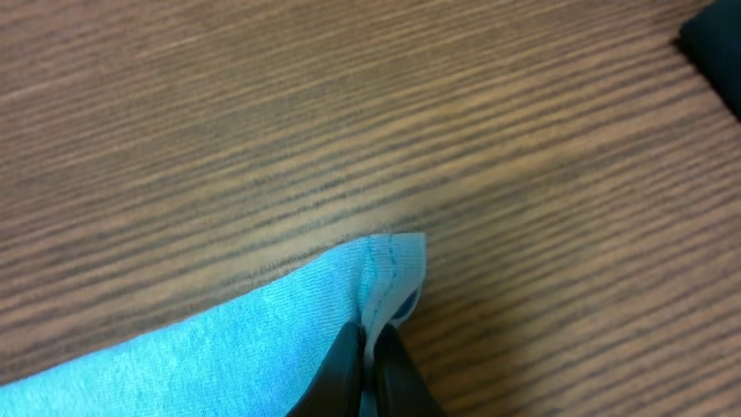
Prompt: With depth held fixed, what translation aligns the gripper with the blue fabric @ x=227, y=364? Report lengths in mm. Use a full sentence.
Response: Aiming the tool tip at the blue fabric @ x=227, y=364 without moving forward requires 36 mm left and 6 mm down.

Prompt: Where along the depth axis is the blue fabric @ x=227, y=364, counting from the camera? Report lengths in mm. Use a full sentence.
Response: The estimated depth of the blue fabric @ x=227, y=364 from the camera is 96 mm.

